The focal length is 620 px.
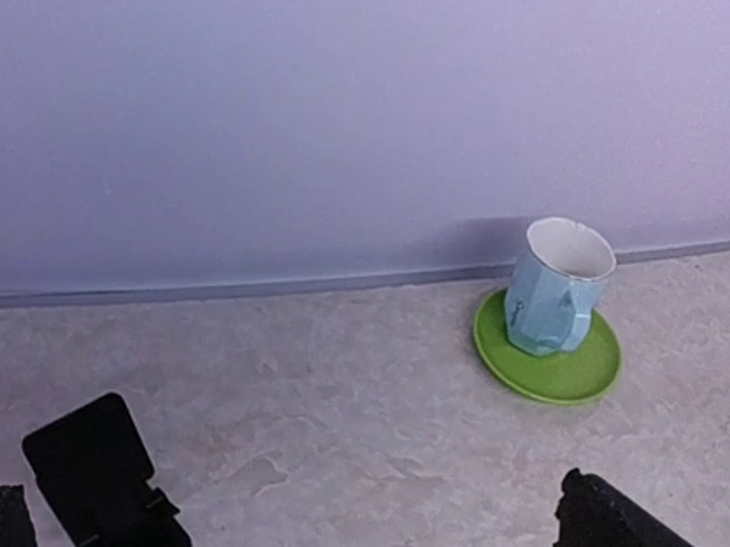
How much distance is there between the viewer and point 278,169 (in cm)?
53.9

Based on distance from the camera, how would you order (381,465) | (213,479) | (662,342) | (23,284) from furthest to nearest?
(662,342) → (23,284) → (381,465) → (213,479)

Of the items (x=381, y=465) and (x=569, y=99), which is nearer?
(x=381, y=465)

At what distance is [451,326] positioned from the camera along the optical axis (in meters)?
0.593

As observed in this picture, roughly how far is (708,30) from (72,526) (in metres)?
0.708

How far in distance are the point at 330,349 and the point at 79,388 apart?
22.1cm

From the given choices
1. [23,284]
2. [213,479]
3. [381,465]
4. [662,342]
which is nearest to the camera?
[213,479]

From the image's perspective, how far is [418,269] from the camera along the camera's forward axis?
0.666m

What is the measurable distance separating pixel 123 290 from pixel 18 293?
11.2 centimetres

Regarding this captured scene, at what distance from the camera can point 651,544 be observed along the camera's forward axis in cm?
7.5

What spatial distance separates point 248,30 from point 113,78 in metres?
0.114

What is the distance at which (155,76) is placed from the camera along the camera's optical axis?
0.450m

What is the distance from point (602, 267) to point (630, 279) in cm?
19.7

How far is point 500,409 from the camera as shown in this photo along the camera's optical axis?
1.727ft

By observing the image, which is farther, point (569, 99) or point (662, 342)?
point (662, 342)

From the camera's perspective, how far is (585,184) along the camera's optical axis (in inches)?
25.54

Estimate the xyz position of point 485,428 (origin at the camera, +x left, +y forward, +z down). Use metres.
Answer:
(-0.103, 0.509, 0.131)

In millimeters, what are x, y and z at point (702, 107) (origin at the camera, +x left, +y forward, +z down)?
(-388, 617, -176)

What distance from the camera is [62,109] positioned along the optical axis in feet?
1.462

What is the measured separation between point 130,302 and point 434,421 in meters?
0.301

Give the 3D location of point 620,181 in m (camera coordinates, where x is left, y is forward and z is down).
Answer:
(-0.291, 0.659, -0.098)

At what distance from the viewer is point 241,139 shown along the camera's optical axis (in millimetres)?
508

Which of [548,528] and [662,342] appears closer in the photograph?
[548,528]
